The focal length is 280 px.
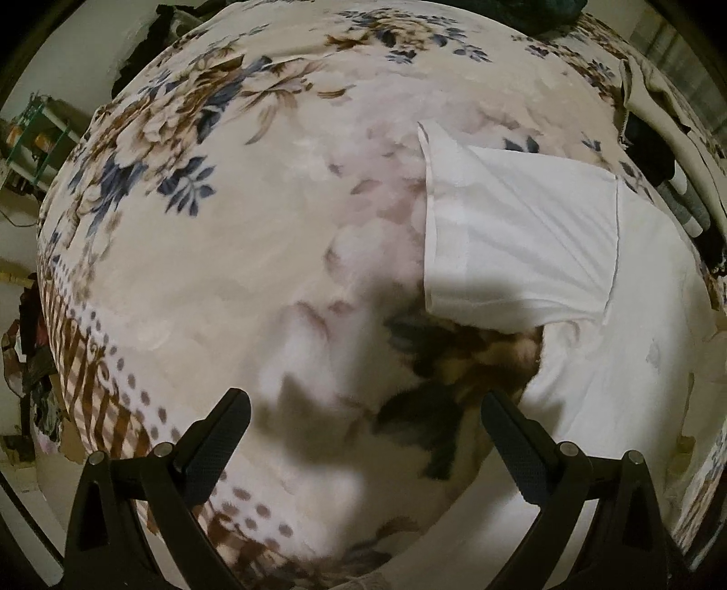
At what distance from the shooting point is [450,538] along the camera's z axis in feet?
0.413

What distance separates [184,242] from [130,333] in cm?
8.3

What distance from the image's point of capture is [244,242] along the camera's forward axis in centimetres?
16.2

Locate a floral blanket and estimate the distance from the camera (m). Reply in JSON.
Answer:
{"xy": [227, 227], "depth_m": 0.165}

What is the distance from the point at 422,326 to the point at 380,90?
20.4cm

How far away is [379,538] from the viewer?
13.0cm

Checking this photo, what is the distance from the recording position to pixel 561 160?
6.71 inches

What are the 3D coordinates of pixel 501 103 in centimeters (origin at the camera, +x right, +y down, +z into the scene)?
(12.6, -19.3, 18.2)

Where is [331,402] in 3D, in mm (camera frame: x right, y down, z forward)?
(-19, 52, 146)

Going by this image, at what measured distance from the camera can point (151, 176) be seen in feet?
0.586

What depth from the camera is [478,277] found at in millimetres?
152

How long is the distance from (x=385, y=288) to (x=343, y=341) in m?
0.038

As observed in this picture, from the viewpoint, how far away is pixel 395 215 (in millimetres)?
163

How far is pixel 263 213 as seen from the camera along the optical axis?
0.166 m

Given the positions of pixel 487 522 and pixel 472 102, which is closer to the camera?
pixel 487 522

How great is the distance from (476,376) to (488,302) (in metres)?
0.043

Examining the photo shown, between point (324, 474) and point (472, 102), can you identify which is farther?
point (472, 102)
